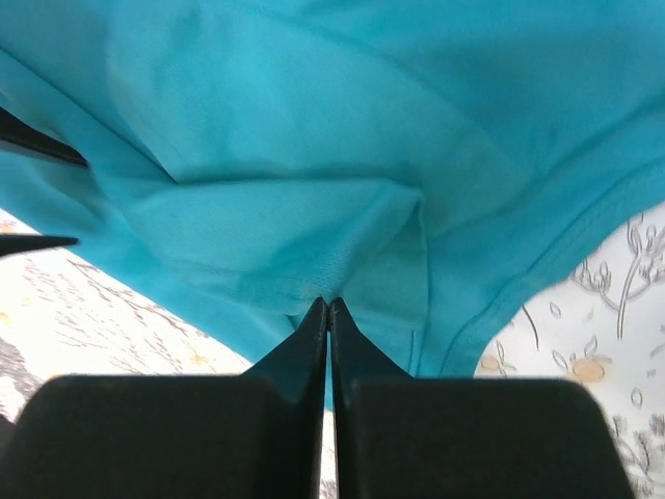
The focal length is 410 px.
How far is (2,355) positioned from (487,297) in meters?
0.393

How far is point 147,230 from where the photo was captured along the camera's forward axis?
197mm

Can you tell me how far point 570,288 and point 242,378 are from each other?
6.92 inches

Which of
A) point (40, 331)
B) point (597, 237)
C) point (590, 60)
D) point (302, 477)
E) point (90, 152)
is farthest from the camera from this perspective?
point (40, 331)

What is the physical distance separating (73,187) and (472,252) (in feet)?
0.714

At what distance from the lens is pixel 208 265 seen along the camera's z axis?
0.199 meters

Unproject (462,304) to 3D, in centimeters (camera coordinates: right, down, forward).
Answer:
(5.8, 2.2, 18.1)

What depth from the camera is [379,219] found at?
0.541ft

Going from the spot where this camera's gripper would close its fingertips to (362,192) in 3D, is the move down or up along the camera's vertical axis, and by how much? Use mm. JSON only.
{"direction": "up", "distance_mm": 44}

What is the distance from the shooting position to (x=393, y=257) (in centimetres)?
18.0

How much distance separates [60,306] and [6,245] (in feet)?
0.428

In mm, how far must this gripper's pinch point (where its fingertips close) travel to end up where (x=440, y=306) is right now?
61

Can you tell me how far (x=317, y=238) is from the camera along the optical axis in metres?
0.179

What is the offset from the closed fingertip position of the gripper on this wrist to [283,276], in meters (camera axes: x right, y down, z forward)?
(-0.021, -0.009, 0.037)

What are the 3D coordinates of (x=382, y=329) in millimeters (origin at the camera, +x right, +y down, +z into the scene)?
(24, 36, 196)

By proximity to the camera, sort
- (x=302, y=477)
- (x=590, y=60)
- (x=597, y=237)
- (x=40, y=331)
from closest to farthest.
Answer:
(x=302, y=477), (x=590, y=60), (x=597, y=237), (x=40, y=331)

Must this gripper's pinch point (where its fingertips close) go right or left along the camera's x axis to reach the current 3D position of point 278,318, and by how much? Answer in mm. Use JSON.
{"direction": "left", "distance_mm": 27}

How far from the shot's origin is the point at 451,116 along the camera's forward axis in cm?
15.2

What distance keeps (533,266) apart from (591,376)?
0.222 ft

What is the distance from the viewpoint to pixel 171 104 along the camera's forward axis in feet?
0.580

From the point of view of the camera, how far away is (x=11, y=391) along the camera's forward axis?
0.366 m

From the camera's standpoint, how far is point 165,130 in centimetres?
18.4

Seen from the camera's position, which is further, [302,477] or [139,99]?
[139,99]

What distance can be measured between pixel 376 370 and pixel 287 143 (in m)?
0.122

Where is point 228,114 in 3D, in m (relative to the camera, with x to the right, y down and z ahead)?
(-0.046, -0.061, 0.178)

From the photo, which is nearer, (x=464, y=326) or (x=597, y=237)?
(x=597, y=237)

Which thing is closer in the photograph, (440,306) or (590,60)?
(590,60)
